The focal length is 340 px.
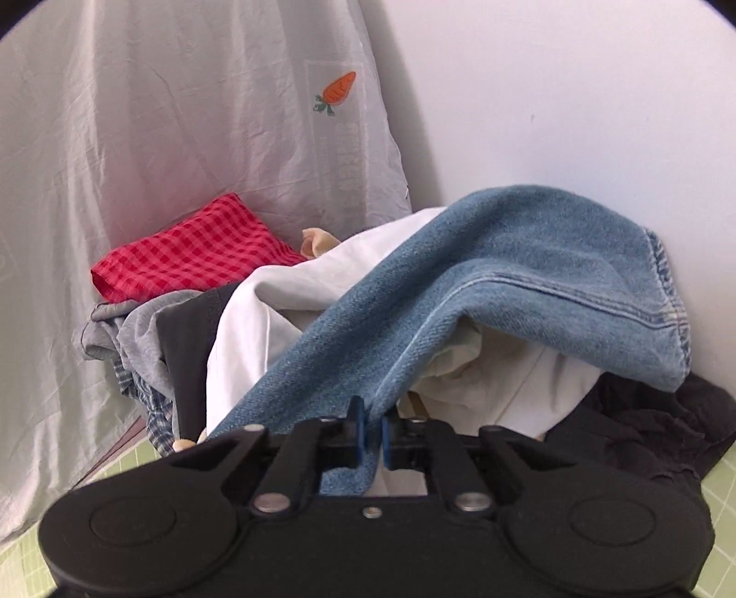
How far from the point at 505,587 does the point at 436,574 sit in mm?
10

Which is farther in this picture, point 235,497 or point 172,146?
point 172,146

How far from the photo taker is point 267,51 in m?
0.313

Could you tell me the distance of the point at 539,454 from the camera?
69mm

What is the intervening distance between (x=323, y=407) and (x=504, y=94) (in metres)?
0.289

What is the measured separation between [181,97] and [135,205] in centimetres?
13.5

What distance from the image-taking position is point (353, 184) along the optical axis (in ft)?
1.341

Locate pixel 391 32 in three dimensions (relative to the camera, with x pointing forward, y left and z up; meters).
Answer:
(0.302, -0.021, 0.331)

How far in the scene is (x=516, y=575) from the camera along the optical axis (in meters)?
0.035

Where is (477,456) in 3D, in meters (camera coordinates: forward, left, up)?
(0.078, -0.026, -0.037)

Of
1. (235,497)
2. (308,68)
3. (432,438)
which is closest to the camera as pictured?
(235,497)

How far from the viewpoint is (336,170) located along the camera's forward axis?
0.394 m

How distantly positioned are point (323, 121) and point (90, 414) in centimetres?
50.3

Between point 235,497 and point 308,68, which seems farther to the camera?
point 308,68

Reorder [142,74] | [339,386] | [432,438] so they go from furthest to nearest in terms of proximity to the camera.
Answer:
[142,74] → [339,386] → [432,438]

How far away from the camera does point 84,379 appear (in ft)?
1.068

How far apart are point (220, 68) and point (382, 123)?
210 mm

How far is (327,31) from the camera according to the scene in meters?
0.333

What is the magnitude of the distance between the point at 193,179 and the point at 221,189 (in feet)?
0.121

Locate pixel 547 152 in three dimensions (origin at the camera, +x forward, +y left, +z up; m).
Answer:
(0.232, -0.143, 0.131)

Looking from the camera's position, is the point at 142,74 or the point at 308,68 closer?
the point at 142,74

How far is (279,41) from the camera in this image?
31.4 cm

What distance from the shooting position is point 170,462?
0.061 metres
